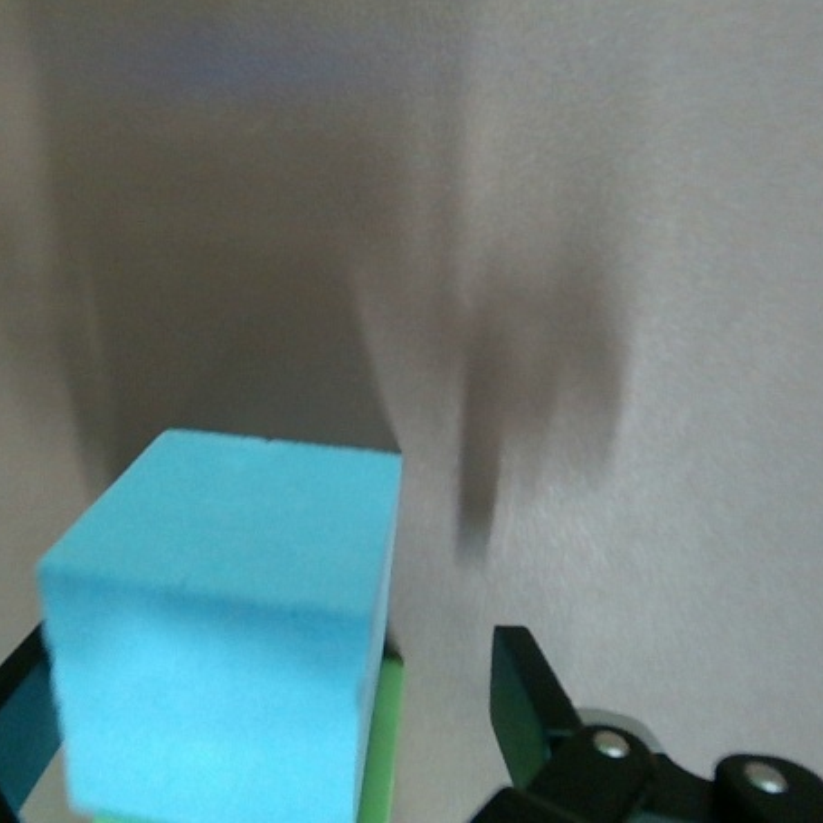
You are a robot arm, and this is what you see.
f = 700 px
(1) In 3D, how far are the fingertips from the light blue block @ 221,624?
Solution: Close to 60mm.
